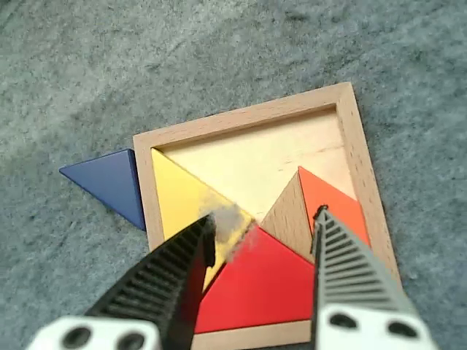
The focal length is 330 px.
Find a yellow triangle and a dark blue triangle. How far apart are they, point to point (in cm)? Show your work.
Yellow triangle: pixel (185, 198), depth: about 17.5 cm
Dark blue triangle: pixel (107, 176), depth: about 18.8 cm
Gap across the image: about 4.8 cm
Depth gap = 18.8 - 17.5 = 1.3 cm
Total distance = sqrt(gap across the image^2 + depth gap^2) = sqrt(4.8^2 + 1.3^2) = 5.0 cm
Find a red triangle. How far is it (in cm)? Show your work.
Position in the image: (261, 288)
Edges: (219, 274), (286, 321)
Size in pixels = sqrt((286 - 219)^2 + (321 - 274)^2) = 82 px
Physical size: about 3.9 cm
Depth = focal length * physical size / size in pixels = 330 * 3.9 / 82 = 15.7 cm
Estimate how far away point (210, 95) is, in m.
0.190
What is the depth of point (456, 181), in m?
0.157
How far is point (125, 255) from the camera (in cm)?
19.0
